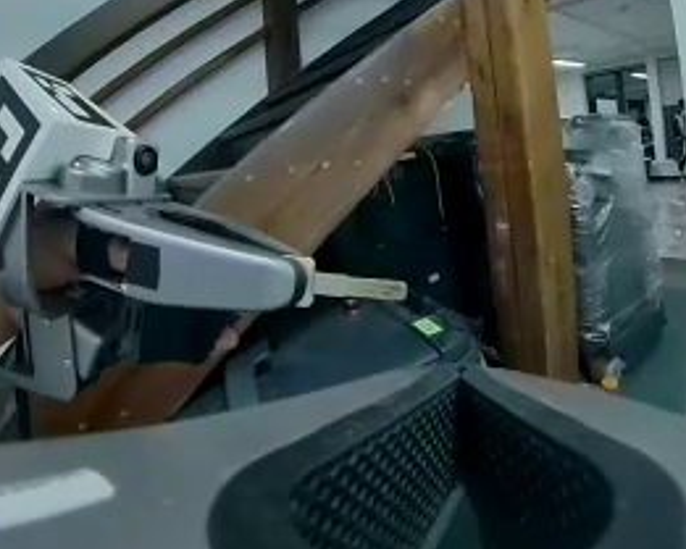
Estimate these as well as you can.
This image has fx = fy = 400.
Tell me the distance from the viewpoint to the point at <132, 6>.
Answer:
approximately 44.0cm
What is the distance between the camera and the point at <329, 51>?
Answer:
approximately 183.0cm
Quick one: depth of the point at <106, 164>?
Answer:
approximately 22.1cm
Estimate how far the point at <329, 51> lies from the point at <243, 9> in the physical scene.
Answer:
approximately 54.6cm
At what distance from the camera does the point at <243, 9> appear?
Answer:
approximately 185.7cm
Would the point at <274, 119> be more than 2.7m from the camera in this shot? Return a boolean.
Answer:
false
